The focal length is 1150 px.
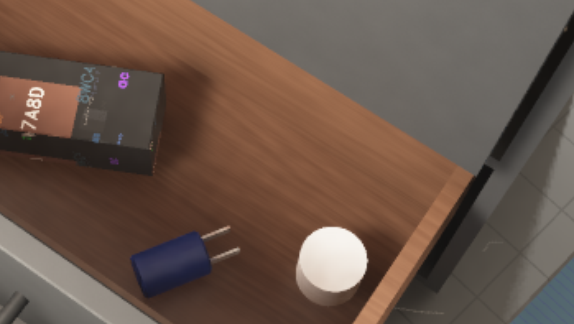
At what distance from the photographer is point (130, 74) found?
1.985ft

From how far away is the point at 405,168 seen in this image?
59.5 cm

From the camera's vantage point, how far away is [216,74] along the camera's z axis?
64.1cm

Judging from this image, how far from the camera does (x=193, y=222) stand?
0.617m

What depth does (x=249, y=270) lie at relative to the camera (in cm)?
60.9

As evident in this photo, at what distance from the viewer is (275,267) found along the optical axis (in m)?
0.611

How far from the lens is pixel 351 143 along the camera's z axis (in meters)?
0.610
